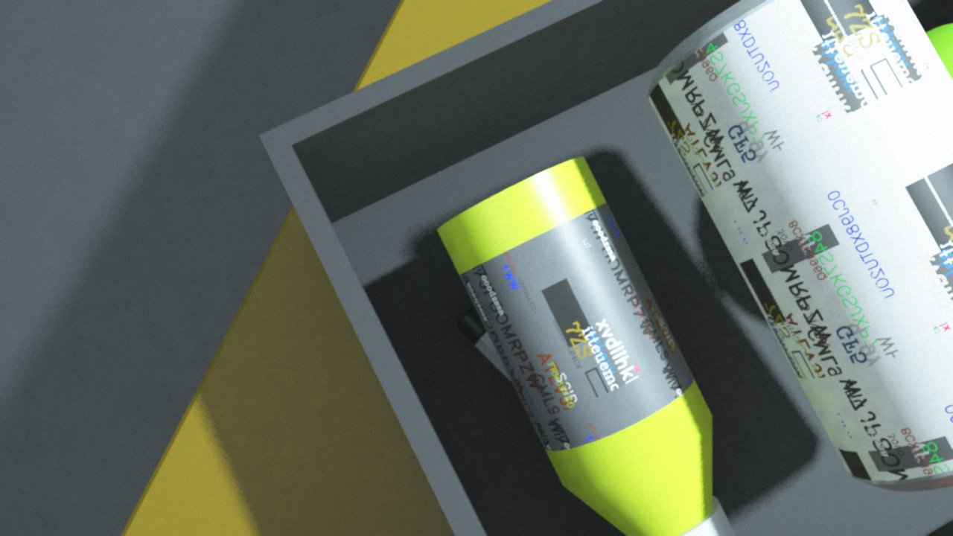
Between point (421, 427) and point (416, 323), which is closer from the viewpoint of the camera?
point (421, 427)

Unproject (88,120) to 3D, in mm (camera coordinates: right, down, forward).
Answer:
(-486, -185, 1064)

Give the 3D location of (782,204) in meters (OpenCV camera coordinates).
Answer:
(0.072, -0.015, 0.200)

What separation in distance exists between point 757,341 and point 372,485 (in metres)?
0.141

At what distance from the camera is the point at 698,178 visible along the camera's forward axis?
22.1 cm

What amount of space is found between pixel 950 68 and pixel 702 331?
0.364 ft

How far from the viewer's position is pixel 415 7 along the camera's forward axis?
1.077 feet

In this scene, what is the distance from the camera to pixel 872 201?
0.622ft

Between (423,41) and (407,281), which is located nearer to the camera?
(407,281)

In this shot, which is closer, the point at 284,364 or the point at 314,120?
the point at 314,120

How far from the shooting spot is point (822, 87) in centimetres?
19.2

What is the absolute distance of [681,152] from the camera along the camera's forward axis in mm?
225

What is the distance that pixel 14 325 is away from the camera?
3.273 ft

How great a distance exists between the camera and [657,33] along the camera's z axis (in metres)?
0.290

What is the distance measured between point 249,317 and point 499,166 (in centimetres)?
10.4

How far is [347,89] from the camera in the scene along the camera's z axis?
107.8 cm

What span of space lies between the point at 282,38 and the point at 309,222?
3.070 ft
